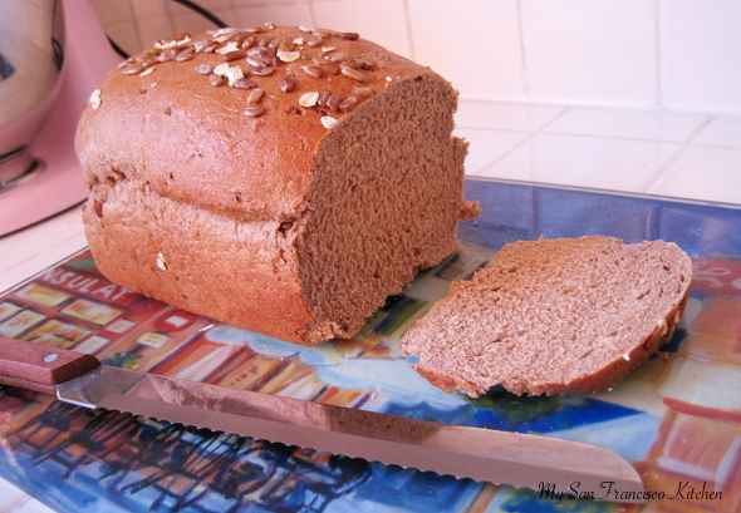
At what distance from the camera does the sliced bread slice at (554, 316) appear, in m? 0.447 m
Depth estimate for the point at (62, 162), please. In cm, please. 64.6 cm
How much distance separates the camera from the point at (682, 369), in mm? 419 mm
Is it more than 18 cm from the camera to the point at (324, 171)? Yes
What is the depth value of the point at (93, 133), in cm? 50.9 cm
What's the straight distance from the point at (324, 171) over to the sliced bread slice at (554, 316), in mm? 112 mm
